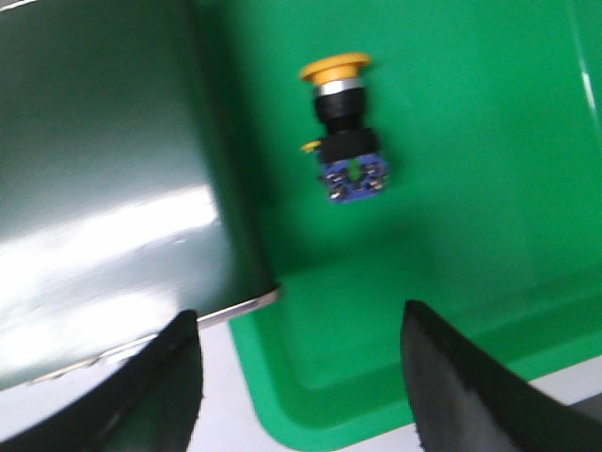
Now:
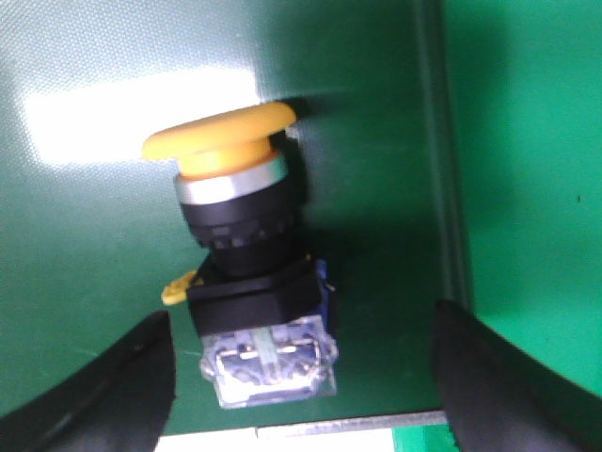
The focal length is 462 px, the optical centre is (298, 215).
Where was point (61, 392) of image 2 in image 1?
on the gripper
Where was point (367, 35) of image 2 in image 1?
[128, 45]
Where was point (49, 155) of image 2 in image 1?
out of view
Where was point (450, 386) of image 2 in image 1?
on the gripper
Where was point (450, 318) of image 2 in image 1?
on the gripper
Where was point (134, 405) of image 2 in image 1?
on the gripper
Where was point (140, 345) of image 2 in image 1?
on the gripper
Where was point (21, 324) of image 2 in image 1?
out of view
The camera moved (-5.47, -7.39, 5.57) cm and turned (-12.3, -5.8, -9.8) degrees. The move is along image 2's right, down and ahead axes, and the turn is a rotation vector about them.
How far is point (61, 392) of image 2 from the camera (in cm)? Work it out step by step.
In image 1: it moves with the camera, so can't triangulate
Estimated depth ≈ 7.8 cm
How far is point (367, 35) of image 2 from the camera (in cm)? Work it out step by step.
In image 1: (128, 45)
Lens distortion: small
With the camera's turn undone = (128, 45) rotated by (12.3, 5.8, 9.8) degrees = (205, -98)
Disparity in x = 205 - 367 = -162 px
Pixels from centre = 205 - 298 = -93 px
Depth = (focal length × move right - pixels from centre × move ahead) / disparity = (462 × (-5.47) - (-93) × 5.57) / (-162) = (-2527.14 - (-518.01)) / (-162) = -2009.13 / (-162) = 12.4 cm
